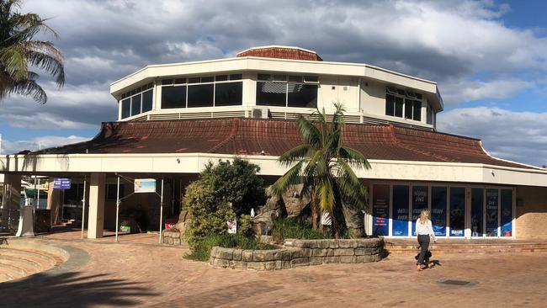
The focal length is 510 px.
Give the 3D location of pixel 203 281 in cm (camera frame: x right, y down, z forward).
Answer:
(-162, 294, 1169)

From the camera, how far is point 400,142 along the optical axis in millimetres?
23078

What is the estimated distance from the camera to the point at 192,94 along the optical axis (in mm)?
25922

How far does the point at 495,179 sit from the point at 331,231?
784 centimetres

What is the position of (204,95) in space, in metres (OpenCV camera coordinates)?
(-3.49, -2.98, 25.75)

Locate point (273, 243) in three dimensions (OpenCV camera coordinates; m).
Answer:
(0.01, 2.78, 15.70)

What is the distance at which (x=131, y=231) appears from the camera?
74.2 ft

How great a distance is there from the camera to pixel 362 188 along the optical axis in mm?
15305

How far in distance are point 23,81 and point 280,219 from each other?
1332 cm

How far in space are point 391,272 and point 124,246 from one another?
30.1 feet

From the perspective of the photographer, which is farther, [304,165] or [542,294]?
[304,165]

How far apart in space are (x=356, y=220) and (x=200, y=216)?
5.16m

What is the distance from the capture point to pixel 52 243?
699 inches

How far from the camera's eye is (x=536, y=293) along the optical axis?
34.1 feet

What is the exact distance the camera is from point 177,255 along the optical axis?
611 inches

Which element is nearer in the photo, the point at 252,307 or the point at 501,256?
the point at 252,307

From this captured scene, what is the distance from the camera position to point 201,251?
14750mm

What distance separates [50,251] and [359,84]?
16.0m

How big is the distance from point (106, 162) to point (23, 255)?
165 inches

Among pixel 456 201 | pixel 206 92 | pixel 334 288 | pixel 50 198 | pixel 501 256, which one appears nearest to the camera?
pixel 334 288

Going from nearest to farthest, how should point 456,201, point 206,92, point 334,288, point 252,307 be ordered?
point 252,307
point 334,288
point 456,201
point 206,92

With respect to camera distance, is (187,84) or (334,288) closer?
(334,288)

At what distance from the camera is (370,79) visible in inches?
1004
